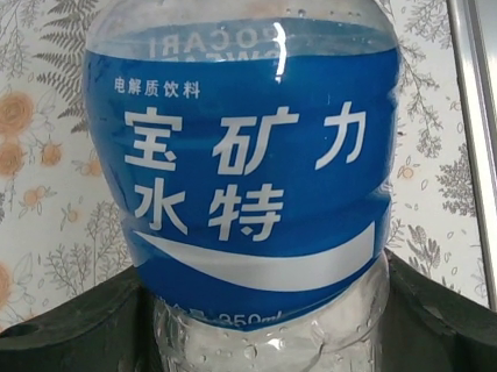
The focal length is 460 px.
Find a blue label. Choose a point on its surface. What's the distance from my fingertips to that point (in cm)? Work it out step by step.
Where the fingertips would meet: pixel (276, 246), depth ≈ 14.9 cm
Blue label: pixel (247, 165), depth ≈ 6.8 cm
Ahead = object depth - fingertip depth = 6.8 - 14.9 = -8.1 cm
Right of the fingertips ≈ -0.5 cm
Down from the fingertips ≈ -2.2 cm
Straight-line distance = √(ahead² + right² + down²) = √((-8.1)² + (-0.5)² + (-2.2)²) = 8.4 cm
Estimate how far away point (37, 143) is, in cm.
38.3
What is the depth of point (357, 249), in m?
0.08
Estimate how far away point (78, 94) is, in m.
0.39
